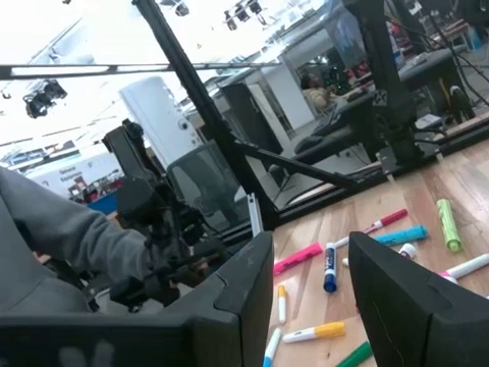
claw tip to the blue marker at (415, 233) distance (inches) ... 15.6
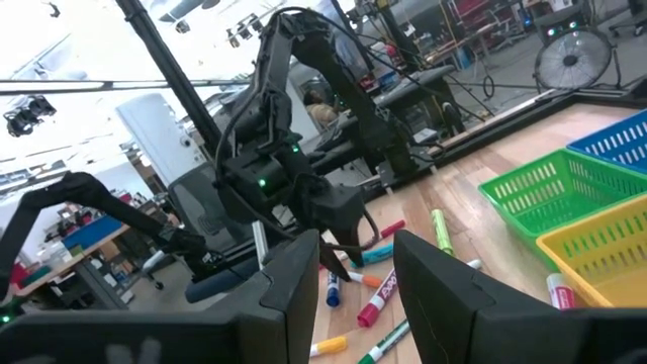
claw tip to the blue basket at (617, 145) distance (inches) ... 17.7
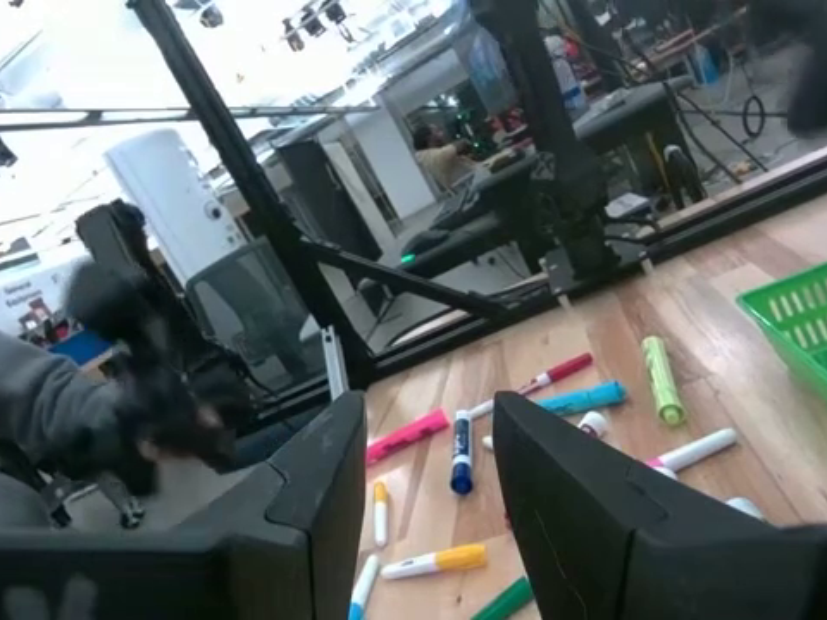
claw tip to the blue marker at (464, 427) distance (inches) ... 17.3
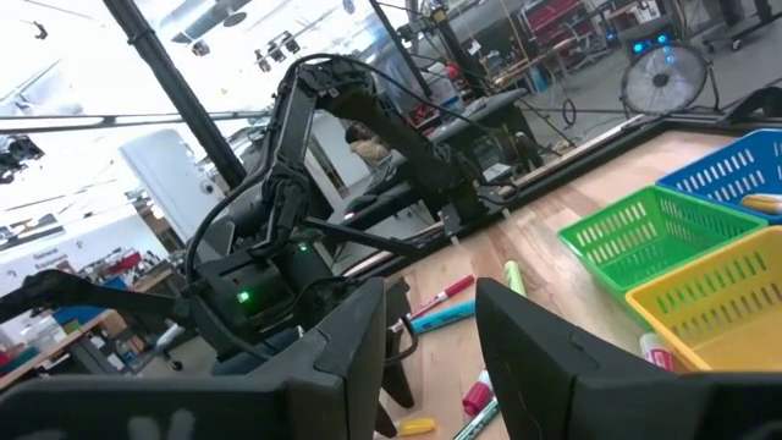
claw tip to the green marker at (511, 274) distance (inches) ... 16.3
